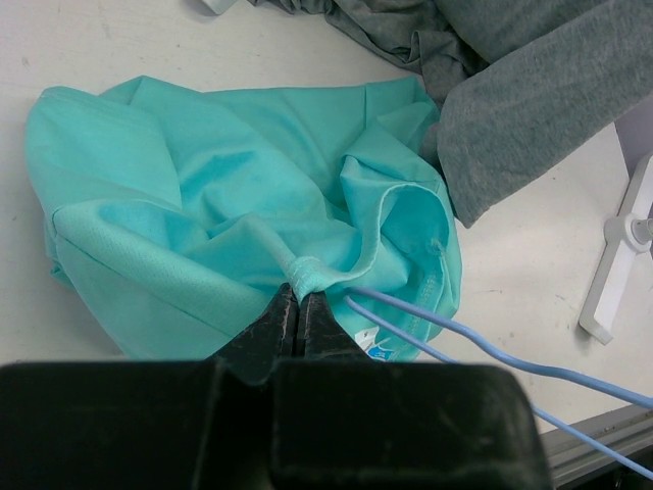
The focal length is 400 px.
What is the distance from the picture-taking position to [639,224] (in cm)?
53.4

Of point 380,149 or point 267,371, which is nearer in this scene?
point 267,371

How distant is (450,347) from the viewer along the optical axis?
0.40 meters

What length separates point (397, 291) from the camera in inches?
10.82

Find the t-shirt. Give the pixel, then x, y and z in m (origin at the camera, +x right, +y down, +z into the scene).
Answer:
(225, 184), at (-0.069, -0.048, 0.297)

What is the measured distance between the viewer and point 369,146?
36.3 cm

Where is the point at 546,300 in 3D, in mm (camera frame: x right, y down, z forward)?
(272, 62, 475)

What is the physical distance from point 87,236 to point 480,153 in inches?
10.73

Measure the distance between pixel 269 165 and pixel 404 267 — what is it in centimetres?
12.8

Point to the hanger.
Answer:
(490, 352)

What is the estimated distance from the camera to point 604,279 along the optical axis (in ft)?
1.67

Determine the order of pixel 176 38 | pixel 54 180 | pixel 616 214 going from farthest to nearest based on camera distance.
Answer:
pixel 616 214
pixel 176 38
pixel 54 180

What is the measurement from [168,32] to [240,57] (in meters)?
0.06

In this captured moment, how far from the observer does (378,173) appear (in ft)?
1.16

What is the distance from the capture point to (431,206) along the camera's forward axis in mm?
264

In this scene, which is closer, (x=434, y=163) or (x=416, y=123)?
(x=434, y=163)

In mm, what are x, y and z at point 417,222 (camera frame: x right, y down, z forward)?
(67, -18, 273)

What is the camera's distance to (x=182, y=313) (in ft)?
0.56

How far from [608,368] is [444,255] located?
0.39m
